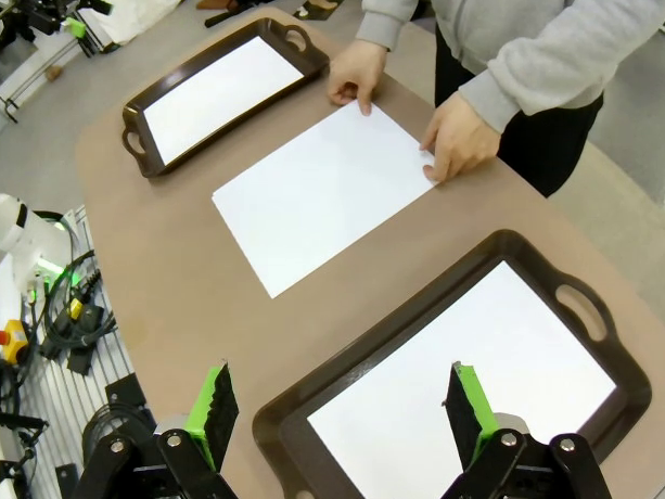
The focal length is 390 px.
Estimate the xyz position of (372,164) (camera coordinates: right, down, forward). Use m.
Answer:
(0.058, -0.123, 0.555)

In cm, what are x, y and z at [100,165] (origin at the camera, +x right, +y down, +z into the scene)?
(-48.7, -17.9, 71.0)

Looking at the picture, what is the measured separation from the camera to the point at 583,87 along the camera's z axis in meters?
0.388

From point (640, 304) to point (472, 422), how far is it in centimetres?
45.0

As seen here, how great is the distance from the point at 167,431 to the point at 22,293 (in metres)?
0.944

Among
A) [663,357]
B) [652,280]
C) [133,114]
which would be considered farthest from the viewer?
[652,280]

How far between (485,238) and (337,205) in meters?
0.204

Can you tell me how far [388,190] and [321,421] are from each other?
0.312 m

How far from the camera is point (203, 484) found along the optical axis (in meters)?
0.079

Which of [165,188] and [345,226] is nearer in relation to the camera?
[345,226]

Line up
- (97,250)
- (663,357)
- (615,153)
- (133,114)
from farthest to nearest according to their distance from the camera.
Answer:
(615,153) → (133,114) → (97,250) → (663,357)

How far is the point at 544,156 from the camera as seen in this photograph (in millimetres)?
677

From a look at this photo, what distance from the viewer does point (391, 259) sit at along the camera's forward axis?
0.485m

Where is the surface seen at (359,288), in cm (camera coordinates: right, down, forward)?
(3.3, 4.7, 47.8)

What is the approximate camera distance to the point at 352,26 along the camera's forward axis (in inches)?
85.97

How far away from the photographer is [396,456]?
0.375 meters

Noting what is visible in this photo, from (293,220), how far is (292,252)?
0.159 feet

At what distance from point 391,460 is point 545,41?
508mm

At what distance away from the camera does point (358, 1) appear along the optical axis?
7.595ft

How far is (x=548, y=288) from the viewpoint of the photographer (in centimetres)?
41.5

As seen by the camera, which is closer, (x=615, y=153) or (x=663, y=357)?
(x=663, y=357)

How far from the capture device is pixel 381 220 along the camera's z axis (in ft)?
1.678

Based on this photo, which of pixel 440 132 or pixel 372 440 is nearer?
pixel 372 440
